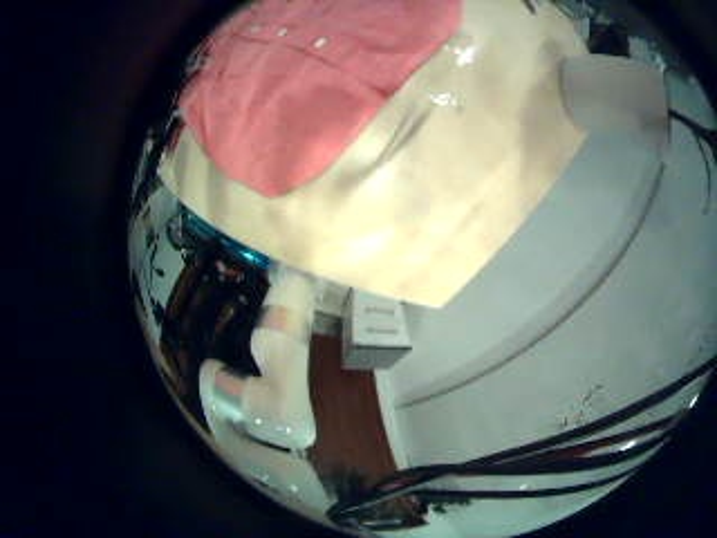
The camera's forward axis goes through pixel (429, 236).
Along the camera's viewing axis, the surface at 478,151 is 22.8 cm out.
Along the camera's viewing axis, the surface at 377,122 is 17.3 cm out.
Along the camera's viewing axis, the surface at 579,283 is 51.0 cm out.
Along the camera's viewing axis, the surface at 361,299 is 108.0 cm out.
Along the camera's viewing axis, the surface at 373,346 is 87.0 cm out.
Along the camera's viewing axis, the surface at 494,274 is 83.4 cm out.
